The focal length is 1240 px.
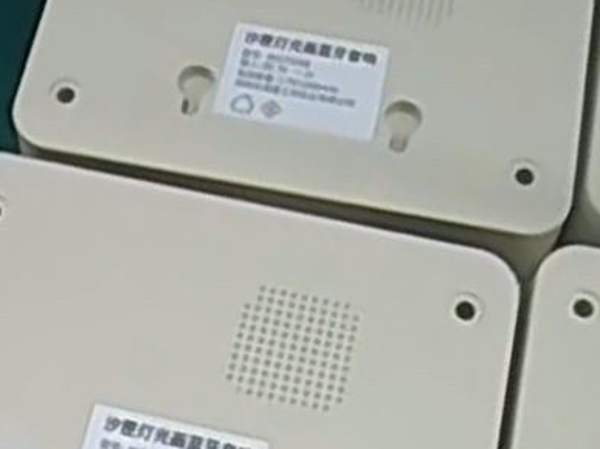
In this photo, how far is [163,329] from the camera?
0.29m

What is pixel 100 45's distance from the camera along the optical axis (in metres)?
0.32

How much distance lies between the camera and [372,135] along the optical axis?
1.014 feet

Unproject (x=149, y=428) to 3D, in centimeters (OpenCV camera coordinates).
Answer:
(-3.4, 4.6, 27.6)

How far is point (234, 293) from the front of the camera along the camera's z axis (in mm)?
290

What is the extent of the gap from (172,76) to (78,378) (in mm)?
83

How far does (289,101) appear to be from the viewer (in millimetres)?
311

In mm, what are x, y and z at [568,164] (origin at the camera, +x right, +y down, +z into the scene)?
(66, -15, 308)

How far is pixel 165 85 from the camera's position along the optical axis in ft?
1.02

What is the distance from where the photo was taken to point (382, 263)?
0.30 m

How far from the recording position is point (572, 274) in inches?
11.64

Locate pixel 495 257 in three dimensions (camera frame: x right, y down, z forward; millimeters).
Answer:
(46, 8, 298)

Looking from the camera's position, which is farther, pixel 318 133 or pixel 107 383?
pixel 318 133

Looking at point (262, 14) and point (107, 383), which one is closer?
point (107, 383)

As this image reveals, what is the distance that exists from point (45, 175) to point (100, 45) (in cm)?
3.9

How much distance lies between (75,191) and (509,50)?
0.12m

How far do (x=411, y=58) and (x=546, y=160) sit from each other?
0.141 feet

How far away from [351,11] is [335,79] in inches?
0.83

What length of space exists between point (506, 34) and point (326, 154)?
0.190 feet

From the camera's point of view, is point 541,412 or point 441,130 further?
point 441,130

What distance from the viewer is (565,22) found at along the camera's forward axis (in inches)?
12.76
